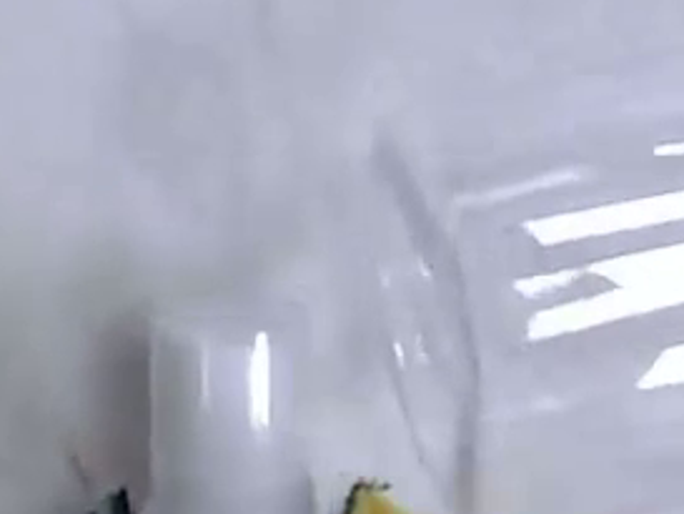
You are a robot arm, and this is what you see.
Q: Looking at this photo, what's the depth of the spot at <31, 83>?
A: Close to 0.137 m.
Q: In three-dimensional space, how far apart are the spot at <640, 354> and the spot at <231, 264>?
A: About 0.055 m.
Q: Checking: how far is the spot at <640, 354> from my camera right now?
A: About 0.155 m.
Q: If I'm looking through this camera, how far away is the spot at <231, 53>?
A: Approximately 0.141 m.
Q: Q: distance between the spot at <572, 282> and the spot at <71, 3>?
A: About 0.072 m.
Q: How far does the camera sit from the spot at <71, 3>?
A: Its depth is about 0.136 m.
